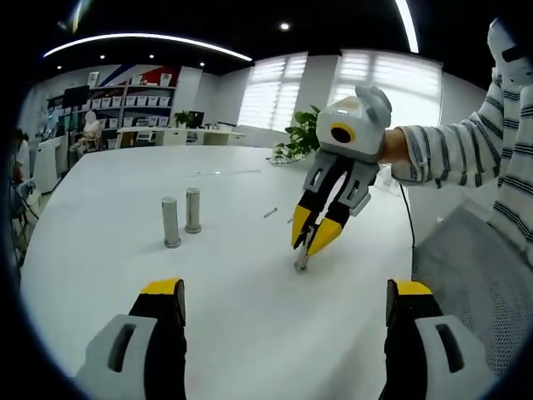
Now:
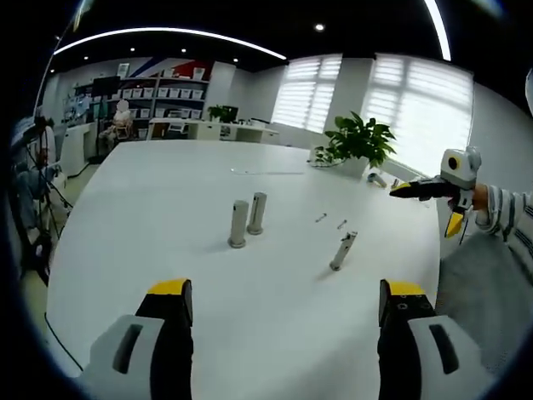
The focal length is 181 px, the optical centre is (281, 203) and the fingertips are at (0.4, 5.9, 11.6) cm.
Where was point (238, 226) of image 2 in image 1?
[170, 224]
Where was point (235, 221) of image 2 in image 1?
[166, 219]
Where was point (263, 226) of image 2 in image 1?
[202, 224]
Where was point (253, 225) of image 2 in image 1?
[190, 224]
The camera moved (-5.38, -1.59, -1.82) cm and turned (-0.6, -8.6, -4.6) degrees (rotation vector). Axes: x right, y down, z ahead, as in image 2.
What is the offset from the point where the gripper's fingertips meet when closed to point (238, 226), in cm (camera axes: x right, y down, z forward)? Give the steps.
In image 1: (170, 224)
Lens distortion: too large to triangulate
Depth by eye ≈ 23.0 cm
Right of the camera = (x - centre x) * depth / focal length = (238 - 281) * 23.0 / 181 = -5.5 cm
Down from the camera = (y - centre y) * depth / focal length = (226 - 203) * 23.0 / 181 = 2.9 cm
From the fingertips = (right, down, depth) - fingertips = (-5.5, 2.9, 23.0) - (0.4, 5.9, 11.6) = (-5.9, -3.0, 11.4) cm
Is that point where the fingertips would close? no
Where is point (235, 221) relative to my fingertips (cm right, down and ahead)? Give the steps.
In image 1: (166, 219)
Lens distortion: too large to triangulate
Depth by eye ≈ 22.7 cm
Right of the camera ≈ -6.0 cm
Down from the camera ≈ 2.3 cm
From the fingertips = (right, down, depth) - fingertips = (-6.0, 2.3, 22.7) - (0.4, 5.9, 11.6) = (-6.4, -3.6, 11.1) cm
Is that point where the fingertips would close? no
